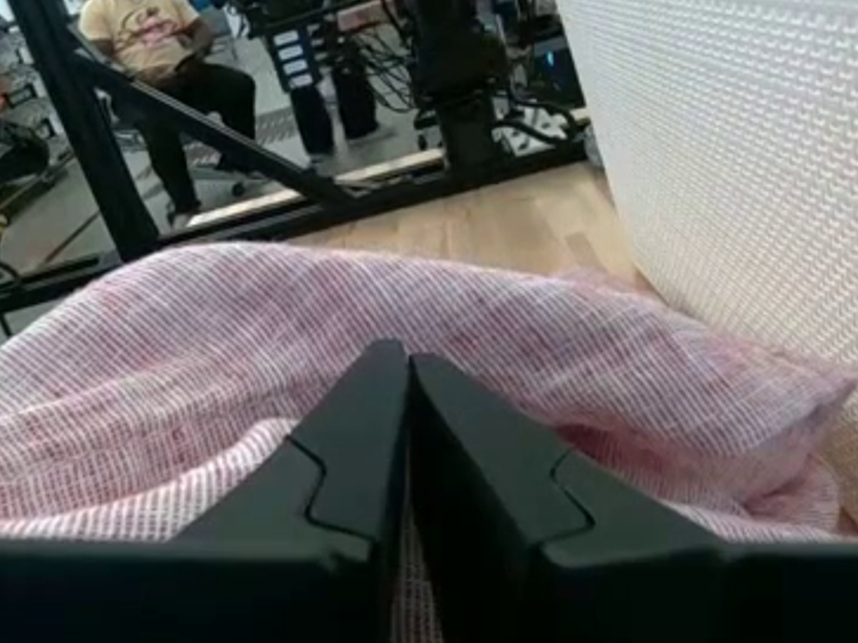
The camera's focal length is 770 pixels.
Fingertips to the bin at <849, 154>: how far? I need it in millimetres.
169 mm.
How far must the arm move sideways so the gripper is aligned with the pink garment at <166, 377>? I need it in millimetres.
Looks like 37 mm left.
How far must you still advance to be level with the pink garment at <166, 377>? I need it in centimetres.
About 1.5 cm.
